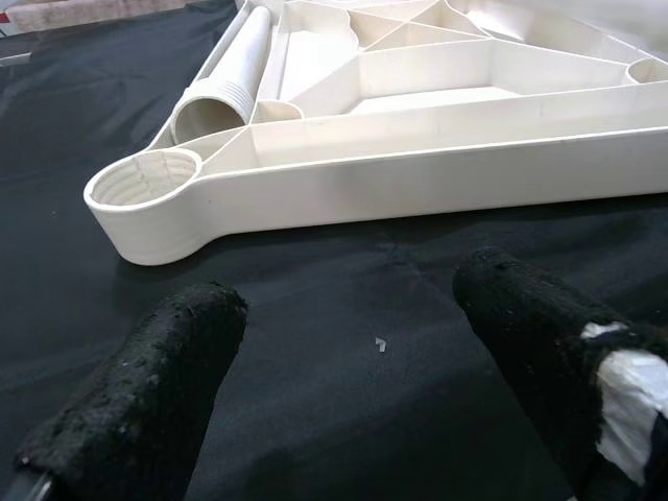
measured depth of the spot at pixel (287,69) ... 0.38 meters
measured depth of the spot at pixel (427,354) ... 0.15 meters
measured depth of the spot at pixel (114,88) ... 0.42 meters
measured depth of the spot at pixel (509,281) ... 0.08 meters
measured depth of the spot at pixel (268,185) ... 0.19 meters
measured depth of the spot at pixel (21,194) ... 0.27 meters
